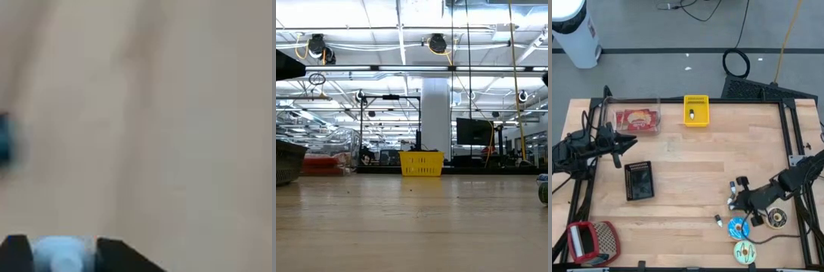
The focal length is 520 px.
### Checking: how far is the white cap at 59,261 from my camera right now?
4.3 inches or so.

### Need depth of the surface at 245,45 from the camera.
Its depth is about 9.3 inches.

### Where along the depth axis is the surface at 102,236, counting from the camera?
About 7.3 inches.

